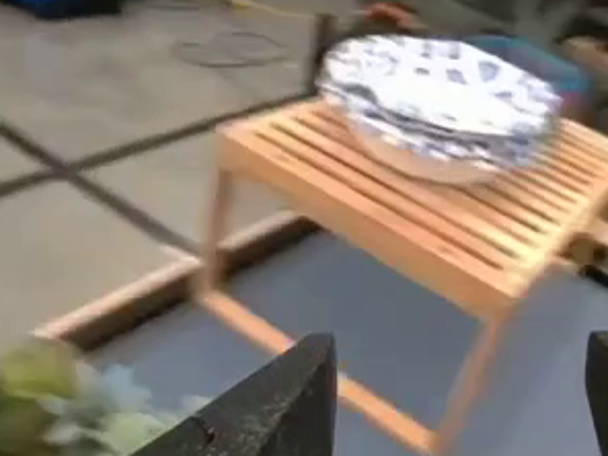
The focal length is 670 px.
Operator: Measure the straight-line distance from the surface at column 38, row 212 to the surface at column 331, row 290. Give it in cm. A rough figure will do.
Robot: approximately 179 centimeters
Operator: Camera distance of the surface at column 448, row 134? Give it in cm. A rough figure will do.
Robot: approximately 48 centimeters
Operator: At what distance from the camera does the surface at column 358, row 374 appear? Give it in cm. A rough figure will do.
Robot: approximately 59 centimeters
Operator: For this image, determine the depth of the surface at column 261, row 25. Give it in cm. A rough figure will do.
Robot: approximately 474 centimeters
